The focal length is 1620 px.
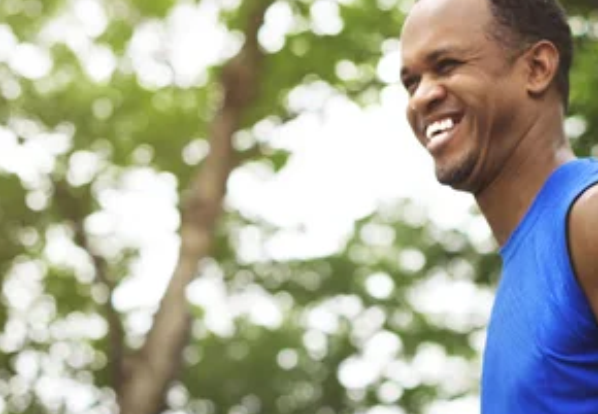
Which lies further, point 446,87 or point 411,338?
point 411,338

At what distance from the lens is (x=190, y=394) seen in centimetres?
2056

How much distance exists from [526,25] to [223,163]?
14.3 meters

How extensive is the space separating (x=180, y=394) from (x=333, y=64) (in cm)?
521

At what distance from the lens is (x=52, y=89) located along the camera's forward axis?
19540 mm

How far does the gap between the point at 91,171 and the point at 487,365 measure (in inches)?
677

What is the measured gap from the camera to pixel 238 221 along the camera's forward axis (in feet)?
67.7

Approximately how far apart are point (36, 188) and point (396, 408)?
5.60 metres

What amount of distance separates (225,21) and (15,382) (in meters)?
5.16

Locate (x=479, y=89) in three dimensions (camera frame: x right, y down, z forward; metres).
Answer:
(0.39, -0.25, 3.53)

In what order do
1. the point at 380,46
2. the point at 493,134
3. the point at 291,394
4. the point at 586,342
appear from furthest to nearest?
the point at 291,394, the point at 380,46, the point at 493,134, the point at 586,342

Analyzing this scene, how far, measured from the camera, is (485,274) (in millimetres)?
18168

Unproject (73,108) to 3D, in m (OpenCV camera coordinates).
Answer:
(-2.69, -1.18, 19.51)

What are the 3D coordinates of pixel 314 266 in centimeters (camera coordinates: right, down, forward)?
(20, 78, 2108)

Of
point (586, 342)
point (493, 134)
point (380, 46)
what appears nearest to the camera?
point (586, 342)

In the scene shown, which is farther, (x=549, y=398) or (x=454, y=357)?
(x=454, y=357)

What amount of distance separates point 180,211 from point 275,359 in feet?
11.3

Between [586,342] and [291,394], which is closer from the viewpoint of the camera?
[586,342]

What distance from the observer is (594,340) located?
293 centimetres

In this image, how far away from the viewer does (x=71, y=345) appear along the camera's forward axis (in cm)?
2035

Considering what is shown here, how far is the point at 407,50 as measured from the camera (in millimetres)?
3663

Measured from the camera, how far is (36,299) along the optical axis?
66.3 feet

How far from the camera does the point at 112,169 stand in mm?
20259
